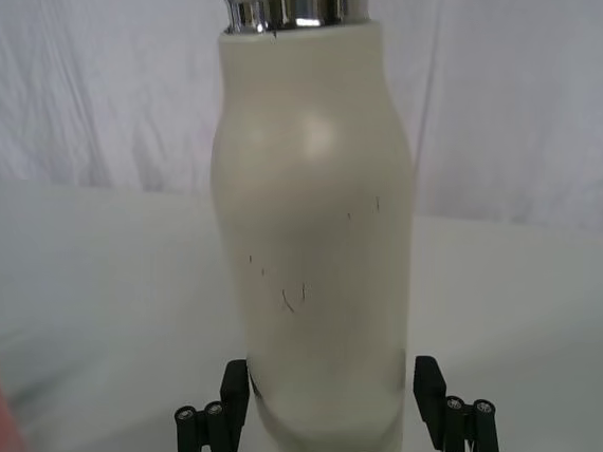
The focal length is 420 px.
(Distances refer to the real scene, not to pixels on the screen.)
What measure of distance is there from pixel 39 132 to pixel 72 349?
0.534m

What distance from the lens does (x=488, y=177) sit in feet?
1.519

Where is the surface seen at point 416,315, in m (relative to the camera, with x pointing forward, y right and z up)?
(0.317, 0.089, -0.069)

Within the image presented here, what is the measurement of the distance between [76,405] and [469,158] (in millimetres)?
429

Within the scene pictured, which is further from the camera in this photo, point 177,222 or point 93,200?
point 93,200

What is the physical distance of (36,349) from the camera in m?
0.322

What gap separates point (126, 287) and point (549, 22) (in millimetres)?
466

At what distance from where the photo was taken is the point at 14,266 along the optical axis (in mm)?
447

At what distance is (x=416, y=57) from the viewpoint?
43.4 centimetres

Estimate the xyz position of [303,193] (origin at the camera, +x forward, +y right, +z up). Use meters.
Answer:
(0.108, 0.000, 0.008)

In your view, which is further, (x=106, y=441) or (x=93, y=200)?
(x=93, y=200)

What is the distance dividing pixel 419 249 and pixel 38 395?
0.330 metres

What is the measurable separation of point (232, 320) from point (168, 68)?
38.7cm

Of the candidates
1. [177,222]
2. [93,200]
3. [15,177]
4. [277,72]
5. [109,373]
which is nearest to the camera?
[277,72]

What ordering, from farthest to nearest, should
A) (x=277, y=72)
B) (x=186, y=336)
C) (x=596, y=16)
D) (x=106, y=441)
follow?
(x=596, y=16) > (x=186, y=336) > (x=106, y=441) > (x=277, y=72)

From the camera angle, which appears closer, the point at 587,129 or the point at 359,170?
the point at 359,170

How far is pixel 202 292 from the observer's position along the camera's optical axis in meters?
0.372

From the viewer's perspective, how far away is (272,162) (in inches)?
4.30

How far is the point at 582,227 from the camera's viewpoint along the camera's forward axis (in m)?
0.451

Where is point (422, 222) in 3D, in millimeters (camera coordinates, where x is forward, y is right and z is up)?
(458, 134, 4)

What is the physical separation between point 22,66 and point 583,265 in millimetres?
794

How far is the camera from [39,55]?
0.639m

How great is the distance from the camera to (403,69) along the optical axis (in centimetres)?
44.3
